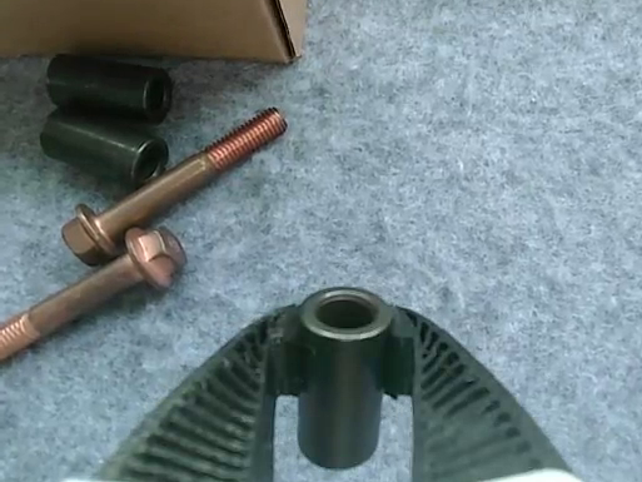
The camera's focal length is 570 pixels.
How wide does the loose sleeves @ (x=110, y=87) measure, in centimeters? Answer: 1.6 cm
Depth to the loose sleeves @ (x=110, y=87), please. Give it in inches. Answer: 7.1 in
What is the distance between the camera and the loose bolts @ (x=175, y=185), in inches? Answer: 6.9 in
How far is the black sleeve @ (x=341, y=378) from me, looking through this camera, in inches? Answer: 4.2 in
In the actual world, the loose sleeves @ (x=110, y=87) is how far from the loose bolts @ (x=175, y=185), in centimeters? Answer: 3.9 cm
